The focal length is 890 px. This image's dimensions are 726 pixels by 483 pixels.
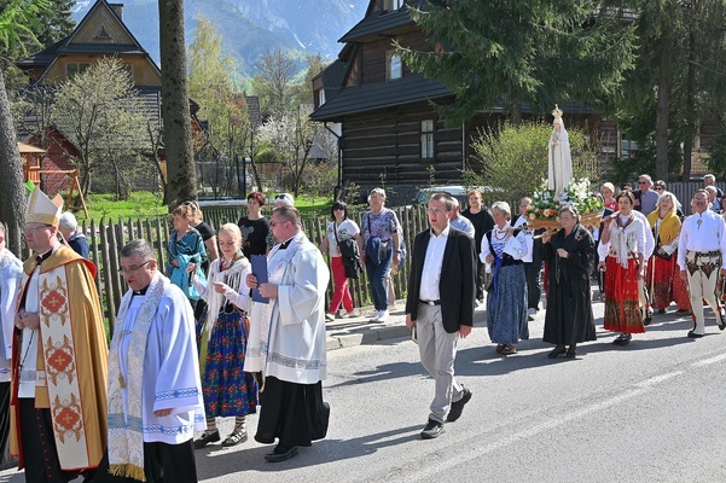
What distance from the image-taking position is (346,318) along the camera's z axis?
1378cm

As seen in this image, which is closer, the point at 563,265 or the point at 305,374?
the point at 305,374

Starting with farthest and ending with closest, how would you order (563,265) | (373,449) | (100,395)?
(563,265)
(373,449)
(100,395)

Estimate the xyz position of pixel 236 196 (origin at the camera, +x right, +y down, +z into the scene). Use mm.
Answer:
(-5659, -2022, 39687)

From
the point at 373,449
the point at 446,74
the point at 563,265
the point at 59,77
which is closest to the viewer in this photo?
the point at 373,449

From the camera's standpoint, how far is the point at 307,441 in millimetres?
6948

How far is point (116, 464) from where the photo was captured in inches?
211

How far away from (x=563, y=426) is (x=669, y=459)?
1.11 m

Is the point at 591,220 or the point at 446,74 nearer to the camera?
the point at 591,220

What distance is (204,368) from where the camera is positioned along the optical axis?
7.24 meters

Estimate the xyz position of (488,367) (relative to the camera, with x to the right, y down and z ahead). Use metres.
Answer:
(1.45, 1.46, 10.27)

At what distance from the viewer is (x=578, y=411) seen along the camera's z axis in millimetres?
8072

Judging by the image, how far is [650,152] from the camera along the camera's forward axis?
31735 mm

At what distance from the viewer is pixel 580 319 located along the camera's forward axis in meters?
10.8

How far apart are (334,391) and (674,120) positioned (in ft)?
84.2

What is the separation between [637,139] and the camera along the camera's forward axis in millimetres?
32434

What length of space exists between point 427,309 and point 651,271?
7.49m

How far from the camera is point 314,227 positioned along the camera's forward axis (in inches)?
566

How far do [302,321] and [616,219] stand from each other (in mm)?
6376

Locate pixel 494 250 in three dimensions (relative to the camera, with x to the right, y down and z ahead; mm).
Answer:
(1665, 114, 11222)

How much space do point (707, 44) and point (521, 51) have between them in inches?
307

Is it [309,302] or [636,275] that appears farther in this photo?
[636,275]

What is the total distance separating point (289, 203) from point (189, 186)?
5948mm
